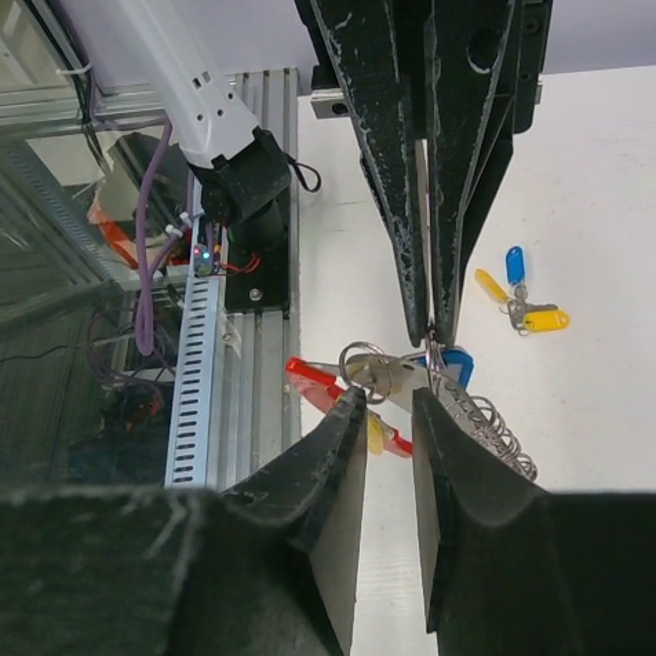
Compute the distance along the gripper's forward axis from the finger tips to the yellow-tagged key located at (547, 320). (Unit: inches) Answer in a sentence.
In the gripper's forward direction, the gap from the tips to the yellow-tagged key located at (547, 320) measures 11.1 inches.
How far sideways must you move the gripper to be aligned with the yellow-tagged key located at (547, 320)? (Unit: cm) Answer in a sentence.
Centering the tool tip on the yellow-tagged key located at (547, 320) calls for a sideways translation of 15.8 centimeters to the right.
